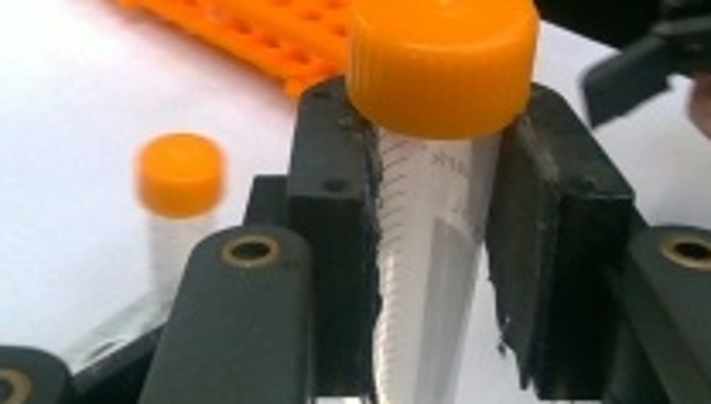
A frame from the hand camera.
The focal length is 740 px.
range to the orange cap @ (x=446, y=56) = 8 cm
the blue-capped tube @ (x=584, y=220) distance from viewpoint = Not found
